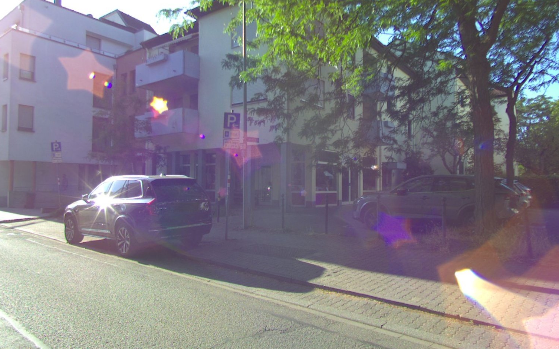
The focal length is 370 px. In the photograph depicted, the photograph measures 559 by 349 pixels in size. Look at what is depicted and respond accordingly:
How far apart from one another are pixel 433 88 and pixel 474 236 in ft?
23.6

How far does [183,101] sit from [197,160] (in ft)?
15.5

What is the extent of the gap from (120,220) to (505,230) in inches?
324

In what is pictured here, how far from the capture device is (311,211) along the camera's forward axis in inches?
648

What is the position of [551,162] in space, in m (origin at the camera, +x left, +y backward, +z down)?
(-16.83, -23.42, -0.71)

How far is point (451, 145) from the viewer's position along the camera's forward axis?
24.5m

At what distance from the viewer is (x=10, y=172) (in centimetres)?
2196

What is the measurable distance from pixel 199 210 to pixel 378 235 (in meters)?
4.99

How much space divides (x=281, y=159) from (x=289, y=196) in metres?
3.37

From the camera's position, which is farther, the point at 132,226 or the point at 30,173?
the point at 30,173

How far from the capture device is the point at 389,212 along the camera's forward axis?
412 inches

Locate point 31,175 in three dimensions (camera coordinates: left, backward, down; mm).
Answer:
(15619, -22890, 56)

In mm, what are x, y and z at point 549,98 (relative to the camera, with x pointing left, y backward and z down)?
(-43904, -61274, -12005)

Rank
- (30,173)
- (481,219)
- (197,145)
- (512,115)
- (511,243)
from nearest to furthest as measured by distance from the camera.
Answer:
1. (511,243)
2. (481,219)
3. (197,145)
4. (30,173)
5. (512,115)

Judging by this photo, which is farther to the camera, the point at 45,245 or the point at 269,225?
the point at 269,225

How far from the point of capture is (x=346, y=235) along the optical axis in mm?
10096

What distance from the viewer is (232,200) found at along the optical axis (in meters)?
17.4

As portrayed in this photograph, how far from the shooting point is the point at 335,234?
10132 millimetres

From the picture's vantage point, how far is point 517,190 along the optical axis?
31.7 feet

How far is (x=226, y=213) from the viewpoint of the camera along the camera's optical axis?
14.8 meters

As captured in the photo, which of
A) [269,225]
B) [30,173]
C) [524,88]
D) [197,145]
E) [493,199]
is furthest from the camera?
[30,173]

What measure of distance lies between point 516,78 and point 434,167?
53.5ft

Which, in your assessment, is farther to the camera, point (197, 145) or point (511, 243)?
point (197, 145)
